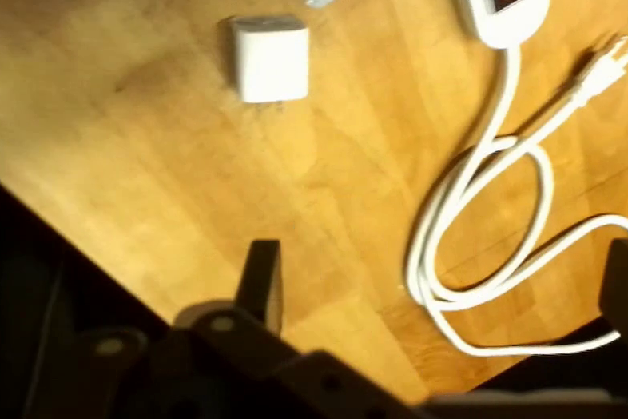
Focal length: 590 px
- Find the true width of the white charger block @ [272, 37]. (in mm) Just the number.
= 41
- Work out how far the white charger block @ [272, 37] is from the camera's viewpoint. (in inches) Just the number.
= 12.7
